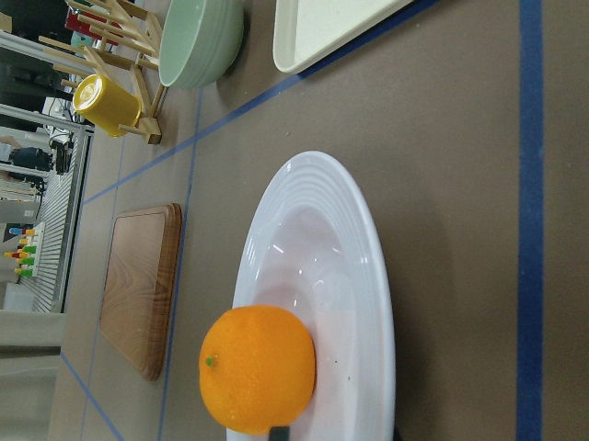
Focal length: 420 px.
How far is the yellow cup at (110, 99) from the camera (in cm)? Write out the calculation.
Actual size ≈ 6.6 cm
Edge pixels: (94, 123), (119, 86)
Size in pixels = sqrt((119 - 94)^2 + (123 - 86)^2) = 45 px
Distance = focal length * actual size / size in pixels = 420 * 6.6 / 45 = 61.6 cm
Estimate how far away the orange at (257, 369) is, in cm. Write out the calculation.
Actual size ≈ 6.5 cm
Edge pixels: (199, 369), (315, 369)
Size in pixels = 315 - 199 = 116 px
Distance = focal length * actual size / size in pixels = 420 * 6.5 / 116 = 23.5 cm
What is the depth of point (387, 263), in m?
0.23
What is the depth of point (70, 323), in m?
1.06
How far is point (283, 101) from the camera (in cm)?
35.8
